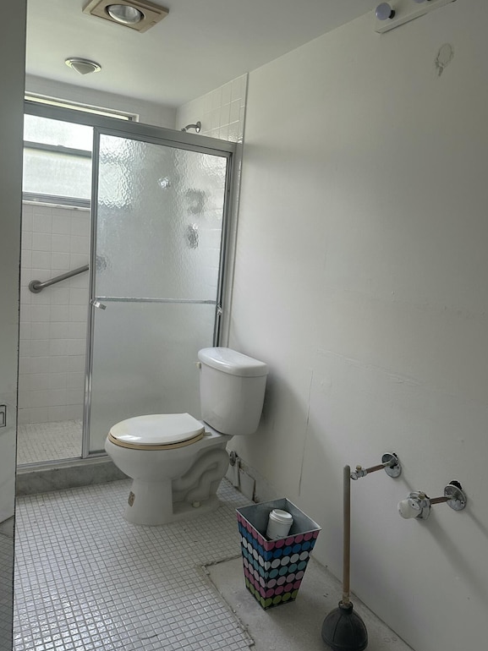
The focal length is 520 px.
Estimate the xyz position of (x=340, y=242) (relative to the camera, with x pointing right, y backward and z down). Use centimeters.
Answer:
(39, -211, -34)

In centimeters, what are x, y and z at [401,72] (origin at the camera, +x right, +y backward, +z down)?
(55, -182, -89)

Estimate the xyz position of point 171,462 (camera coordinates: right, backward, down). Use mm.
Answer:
(-330, -2358, 620)

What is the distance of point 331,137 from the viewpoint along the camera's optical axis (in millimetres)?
2164

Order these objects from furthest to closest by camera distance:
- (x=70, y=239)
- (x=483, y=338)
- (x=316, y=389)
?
(x=70, y=239) → (x=316, y=389) → (x=483, y=338)

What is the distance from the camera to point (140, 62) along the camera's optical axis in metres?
2.74

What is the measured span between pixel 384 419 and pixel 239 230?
143cm

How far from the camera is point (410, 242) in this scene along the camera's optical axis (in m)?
1.79

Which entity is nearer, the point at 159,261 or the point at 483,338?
the point at 483,338

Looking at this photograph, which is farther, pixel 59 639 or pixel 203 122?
pixel 203 122

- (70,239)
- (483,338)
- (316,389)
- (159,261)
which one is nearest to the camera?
(483,338)

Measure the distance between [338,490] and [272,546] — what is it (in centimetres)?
40

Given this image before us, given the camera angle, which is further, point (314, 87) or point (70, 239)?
point (70, 239)

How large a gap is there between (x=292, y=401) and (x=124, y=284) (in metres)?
1.08

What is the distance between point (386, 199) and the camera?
1.89 m

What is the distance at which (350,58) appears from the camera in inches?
81.0

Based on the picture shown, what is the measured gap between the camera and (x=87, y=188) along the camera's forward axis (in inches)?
139

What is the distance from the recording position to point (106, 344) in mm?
2752

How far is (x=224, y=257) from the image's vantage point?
9.88ft

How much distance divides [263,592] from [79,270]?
7.96ft

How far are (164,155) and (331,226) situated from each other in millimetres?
1105

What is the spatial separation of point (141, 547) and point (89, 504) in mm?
473

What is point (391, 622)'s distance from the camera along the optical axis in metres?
1.85
